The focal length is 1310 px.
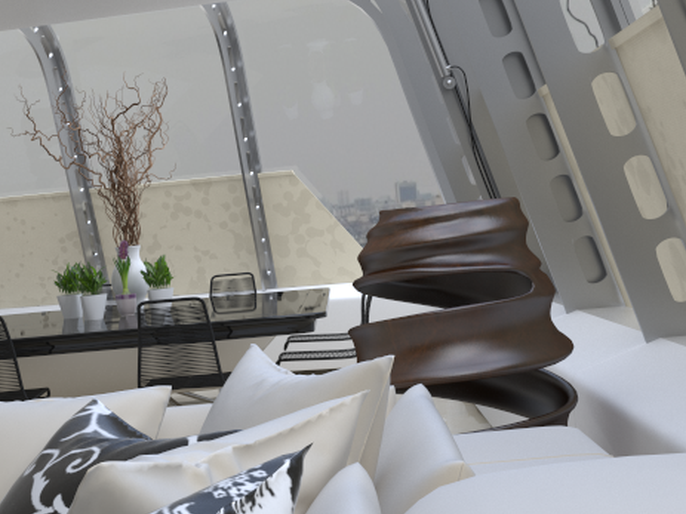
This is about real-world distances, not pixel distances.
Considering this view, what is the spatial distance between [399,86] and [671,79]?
22.7 ft

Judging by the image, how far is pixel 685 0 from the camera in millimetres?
2823

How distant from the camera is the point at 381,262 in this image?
3.61 meters

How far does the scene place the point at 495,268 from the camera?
351 centimetres

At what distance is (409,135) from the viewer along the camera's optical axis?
35.4ft

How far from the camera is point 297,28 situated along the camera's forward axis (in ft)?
35.0

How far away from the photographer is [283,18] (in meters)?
10.6

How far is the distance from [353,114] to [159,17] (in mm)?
1777

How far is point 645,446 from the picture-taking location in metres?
3.36

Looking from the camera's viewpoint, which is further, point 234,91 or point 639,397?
point 234,91

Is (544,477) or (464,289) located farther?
(464,289)

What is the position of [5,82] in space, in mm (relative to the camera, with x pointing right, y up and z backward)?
(-2923, 1514, -11377)

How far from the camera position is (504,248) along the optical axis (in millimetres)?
3580

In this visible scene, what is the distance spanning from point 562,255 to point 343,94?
5156mm

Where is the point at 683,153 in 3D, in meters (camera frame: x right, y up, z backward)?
(1.04, 0.32, -4.00)

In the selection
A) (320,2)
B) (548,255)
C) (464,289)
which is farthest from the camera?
(320,2)

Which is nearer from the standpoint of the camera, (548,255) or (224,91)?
(548,255)

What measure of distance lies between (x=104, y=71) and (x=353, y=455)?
9.50m

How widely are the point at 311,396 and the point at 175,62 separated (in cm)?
917

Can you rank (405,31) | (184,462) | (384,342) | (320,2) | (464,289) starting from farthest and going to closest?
(320,2), (405,31), (464,289), (384,342), (184,462)

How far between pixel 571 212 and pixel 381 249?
8.46 feet

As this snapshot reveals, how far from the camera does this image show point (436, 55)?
7.29 m

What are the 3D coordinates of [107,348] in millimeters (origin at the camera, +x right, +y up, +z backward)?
(-1248, -486, -6971)
